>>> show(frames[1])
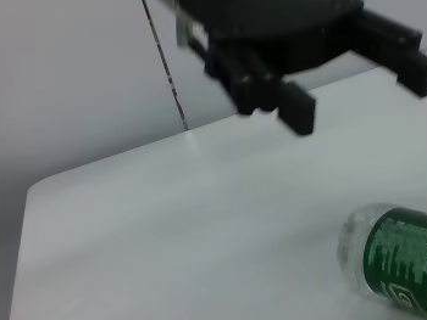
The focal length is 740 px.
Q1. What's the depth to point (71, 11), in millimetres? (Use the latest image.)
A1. Around 833 millimetres

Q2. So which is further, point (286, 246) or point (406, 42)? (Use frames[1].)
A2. Point (286, 246)

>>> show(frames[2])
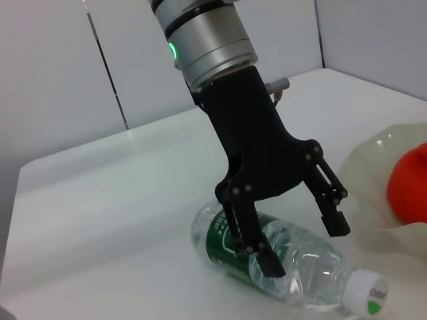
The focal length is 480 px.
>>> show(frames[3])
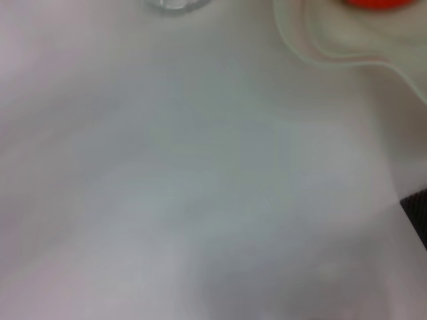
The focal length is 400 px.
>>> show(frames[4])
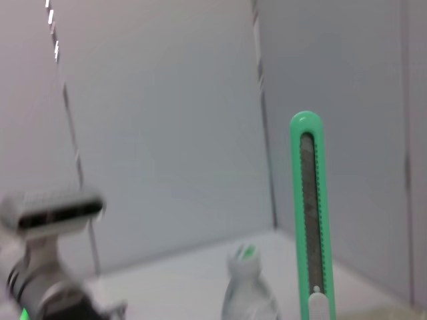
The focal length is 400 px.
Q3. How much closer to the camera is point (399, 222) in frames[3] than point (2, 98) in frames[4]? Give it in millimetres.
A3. 520 millimetres

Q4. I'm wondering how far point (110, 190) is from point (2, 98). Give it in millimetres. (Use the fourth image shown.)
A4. Around 254 millimetres

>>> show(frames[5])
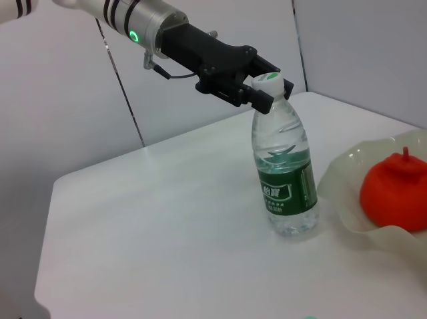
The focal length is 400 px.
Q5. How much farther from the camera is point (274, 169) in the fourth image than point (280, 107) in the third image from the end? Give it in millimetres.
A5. 714 millimetres

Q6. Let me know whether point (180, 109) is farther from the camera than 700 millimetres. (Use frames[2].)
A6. Yes

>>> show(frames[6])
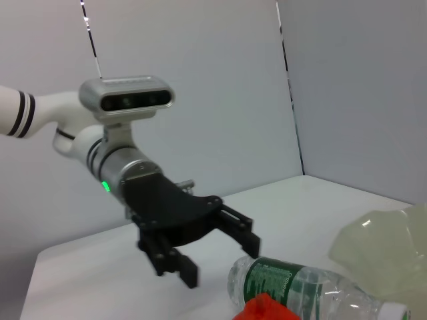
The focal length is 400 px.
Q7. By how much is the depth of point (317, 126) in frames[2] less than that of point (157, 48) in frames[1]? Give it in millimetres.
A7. 163 millimetres

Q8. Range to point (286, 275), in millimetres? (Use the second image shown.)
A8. Around 354 millimetres

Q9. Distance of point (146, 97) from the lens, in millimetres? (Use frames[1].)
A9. Around 885 millimetres

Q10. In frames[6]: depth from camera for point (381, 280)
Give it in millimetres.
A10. Around 432 millimetres

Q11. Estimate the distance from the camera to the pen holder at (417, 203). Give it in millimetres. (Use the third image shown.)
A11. Around 206 millimetres

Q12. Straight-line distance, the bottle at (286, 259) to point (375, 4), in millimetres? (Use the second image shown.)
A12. Around 515 millimetres

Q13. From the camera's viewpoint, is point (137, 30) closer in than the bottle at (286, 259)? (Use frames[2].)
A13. No

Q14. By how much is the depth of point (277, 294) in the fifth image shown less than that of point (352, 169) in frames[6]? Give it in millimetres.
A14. 379 millimetres

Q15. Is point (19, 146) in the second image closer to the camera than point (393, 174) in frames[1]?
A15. No

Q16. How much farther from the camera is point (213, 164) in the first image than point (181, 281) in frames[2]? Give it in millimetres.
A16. 319 millimetres

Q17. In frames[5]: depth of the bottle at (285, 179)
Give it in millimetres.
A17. Around 425 millimetres

